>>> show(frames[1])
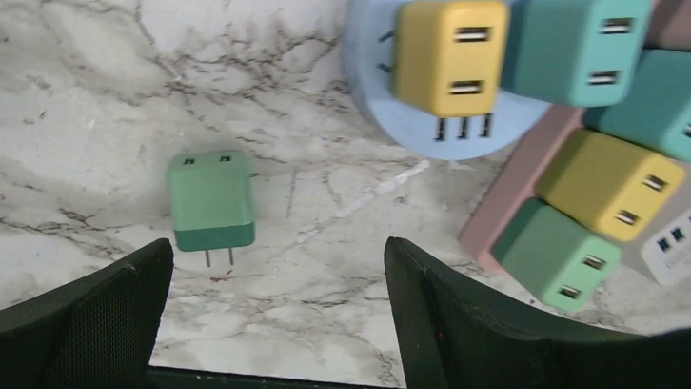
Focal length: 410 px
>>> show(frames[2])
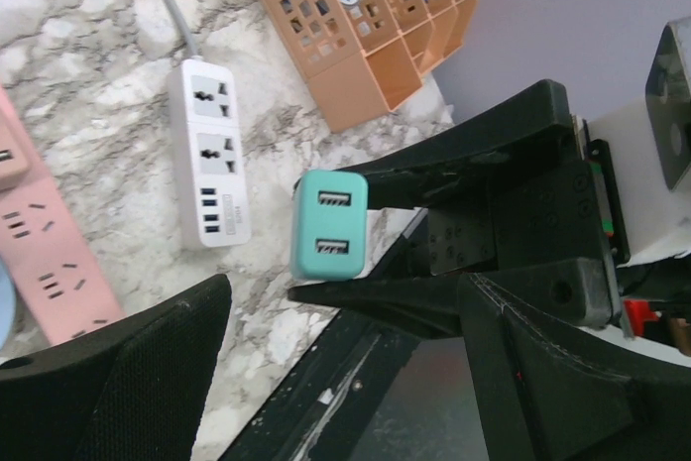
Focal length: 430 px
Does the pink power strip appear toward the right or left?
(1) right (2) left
(2) left

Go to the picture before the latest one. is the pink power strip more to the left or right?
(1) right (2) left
(1) right

